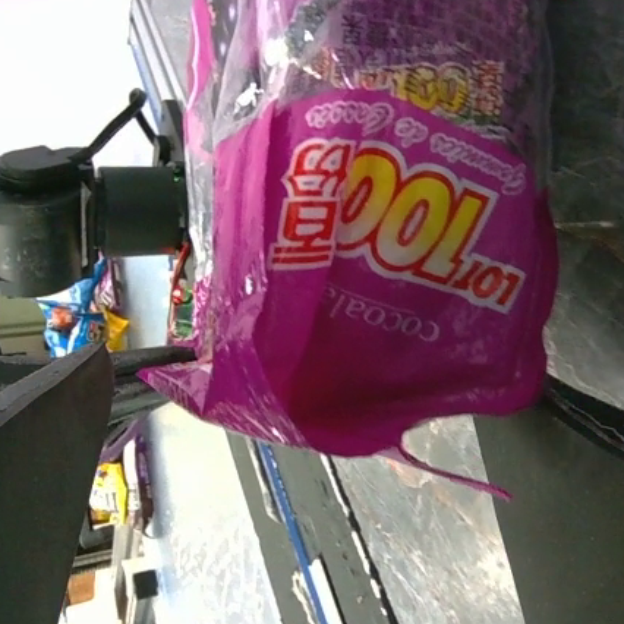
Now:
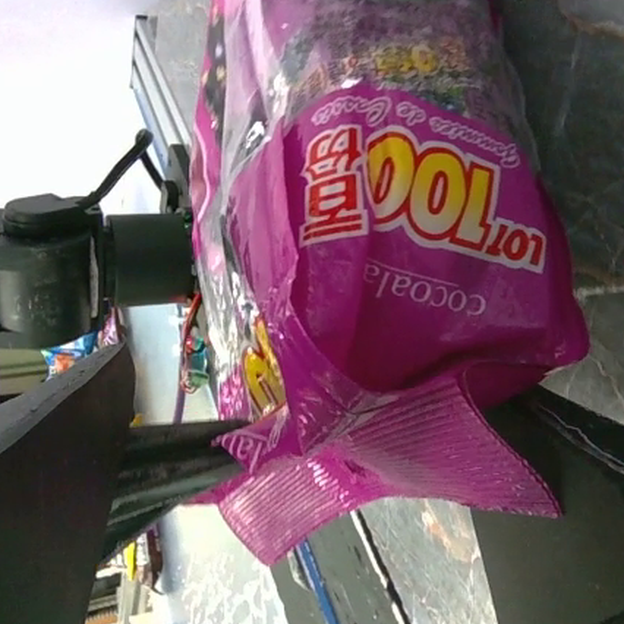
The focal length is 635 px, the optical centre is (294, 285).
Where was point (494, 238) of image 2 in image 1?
moved
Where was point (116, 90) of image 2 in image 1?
[113, 45]
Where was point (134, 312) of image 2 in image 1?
[129, 268]
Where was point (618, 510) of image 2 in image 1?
on the gripper
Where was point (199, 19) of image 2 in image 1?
out of view
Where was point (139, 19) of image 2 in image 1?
out of view
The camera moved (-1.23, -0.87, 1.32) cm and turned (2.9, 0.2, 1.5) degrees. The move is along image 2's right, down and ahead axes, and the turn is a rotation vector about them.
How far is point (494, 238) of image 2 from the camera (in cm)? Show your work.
Match in image 1: it moved, so can't triangulate
Depth by eye ~ 10.7 cm
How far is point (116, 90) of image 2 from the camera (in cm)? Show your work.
Match in image 1: (113, 45)
Lens distortion: small
With the camera's turn undone = (113, 45) rotated by (-2.9, -0.2, -1.5) degrees = (108, 86)
Disparity in x = 108 - 116 = -8 px, too small to triangulate
Depth by eye ~ 66.9 cm
